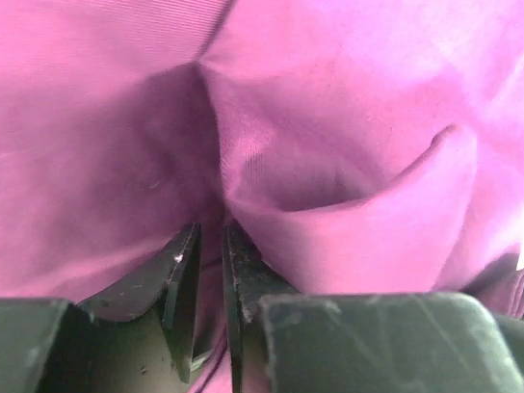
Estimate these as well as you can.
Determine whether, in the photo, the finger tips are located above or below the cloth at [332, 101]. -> Below
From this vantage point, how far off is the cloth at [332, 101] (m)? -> ~0.143 metres
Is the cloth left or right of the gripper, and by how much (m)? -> Right by 0.047 metres
